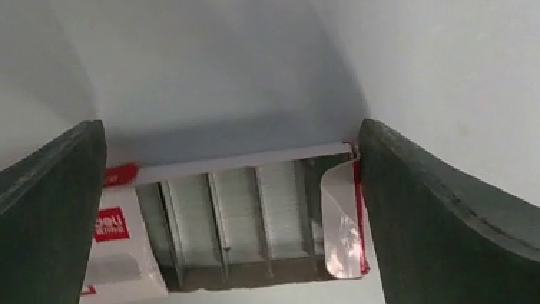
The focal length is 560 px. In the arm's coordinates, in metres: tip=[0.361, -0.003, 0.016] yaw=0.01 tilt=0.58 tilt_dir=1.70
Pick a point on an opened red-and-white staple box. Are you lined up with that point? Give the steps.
Opened red-and-white staple box: at (228, 225)
Going straight down, the gripper lands at: (230, 129)
Gap right in the picture ≈ 0.000 m
Gap up in the picture ≈ -0.029 m
Picture right, in the arm's axes = (cos(yaw), sin(yaw)) = (cos(0.01), sin(0.01)) = (1.000, 0.010)
Picture up, in the arm's axes = (-sin(yaw), cos(yaw)) = (-0.010, 1.000)
Move = gap right · picture right + gap up · picture up = 0.000 · (1.000, 0.010) + (-0.029) · (-0.010, 1.000) = (0.000, -0.029) m
Target = tip + move = (0.361, -0.003) + (0.000, -0.029) = (0.361, -0.032) m
Length of the move = √(0.000² + (-0.029)²) = 0.029 m
Lined up (within 0.02 m)? 0.029 ≥ 0.02, so no
